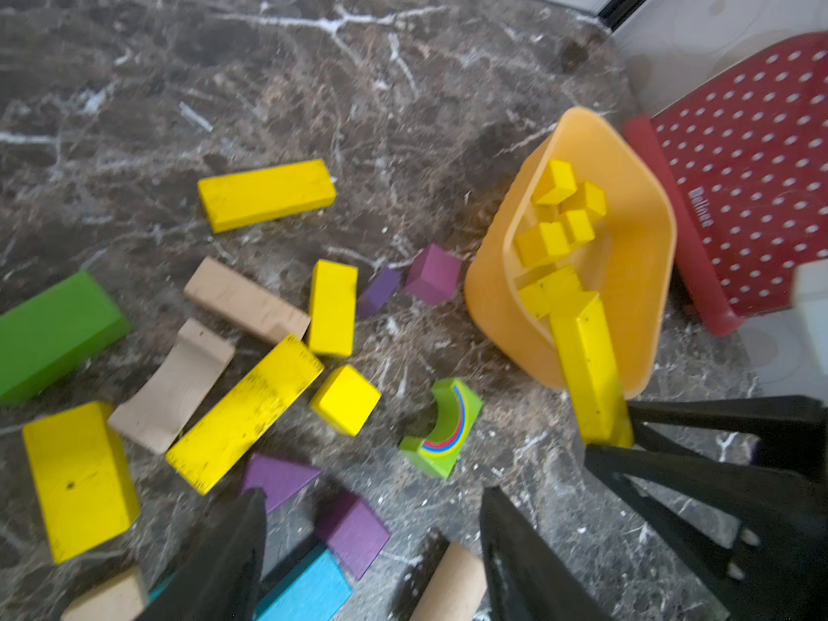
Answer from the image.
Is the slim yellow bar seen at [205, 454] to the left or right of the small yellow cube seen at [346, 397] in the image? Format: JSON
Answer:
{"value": "left"}
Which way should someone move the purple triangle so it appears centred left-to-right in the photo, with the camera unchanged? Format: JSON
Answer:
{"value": "right"}
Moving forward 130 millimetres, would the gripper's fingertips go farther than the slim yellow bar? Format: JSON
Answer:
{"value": true}
